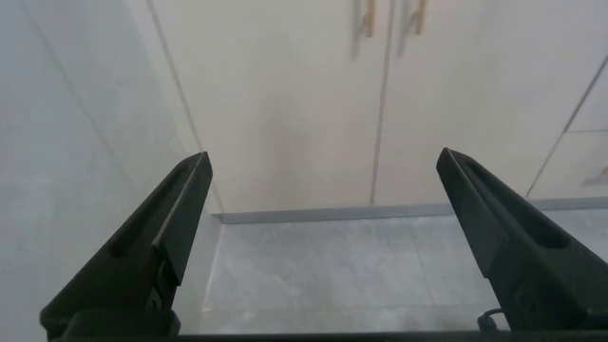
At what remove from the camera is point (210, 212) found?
0.818 meters

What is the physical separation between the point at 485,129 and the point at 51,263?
79.2 cm

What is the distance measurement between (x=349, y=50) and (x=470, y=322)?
64.5 cm

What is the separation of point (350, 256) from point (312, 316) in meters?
0.189

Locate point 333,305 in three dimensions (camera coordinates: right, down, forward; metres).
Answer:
(0.075, 0.310, 0.732)

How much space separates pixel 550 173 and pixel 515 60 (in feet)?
1.232

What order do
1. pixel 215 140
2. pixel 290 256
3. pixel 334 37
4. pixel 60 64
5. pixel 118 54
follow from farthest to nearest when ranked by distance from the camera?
pixel 290 256 > pixel 215 140 > pixel 334 37 > pixel 118 54 > pixel 60 64

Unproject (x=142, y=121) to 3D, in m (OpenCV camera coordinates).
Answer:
(-0.277, -0.096, 0.522)

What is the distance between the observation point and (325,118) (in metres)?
0.643

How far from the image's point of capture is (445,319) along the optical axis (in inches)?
27.14

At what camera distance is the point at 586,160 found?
749mm

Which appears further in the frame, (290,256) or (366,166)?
(290,256)

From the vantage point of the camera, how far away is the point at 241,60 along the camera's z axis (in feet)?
1.828

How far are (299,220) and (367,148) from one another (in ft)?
1.083

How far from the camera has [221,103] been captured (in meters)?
0.611

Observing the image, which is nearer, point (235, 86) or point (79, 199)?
point (79, 199)

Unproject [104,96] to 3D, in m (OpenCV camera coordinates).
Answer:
(-0.288, -0.117, 0.438)

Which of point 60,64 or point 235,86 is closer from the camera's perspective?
point 60,64

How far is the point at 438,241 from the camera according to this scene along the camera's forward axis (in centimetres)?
85.0

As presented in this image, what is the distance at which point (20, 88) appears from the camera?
12.41 inches

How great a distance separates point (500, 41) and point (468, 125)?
18.0 cm

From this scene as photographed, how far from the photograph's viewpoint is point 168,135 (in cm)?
61.1

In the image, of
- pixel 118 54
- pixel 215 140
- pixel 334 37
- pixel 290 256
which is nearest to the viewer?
pixel 118 54
